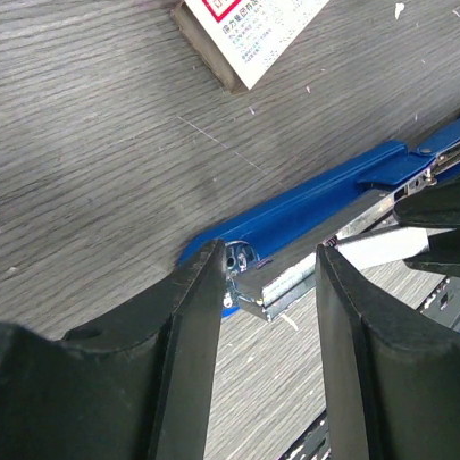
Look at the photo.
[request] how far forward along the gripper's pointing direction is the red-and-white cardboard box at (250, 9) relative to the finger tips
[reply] roughly 70 millimeters
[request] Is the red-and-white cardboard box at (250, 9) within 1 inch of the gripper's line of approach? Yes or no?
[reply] no
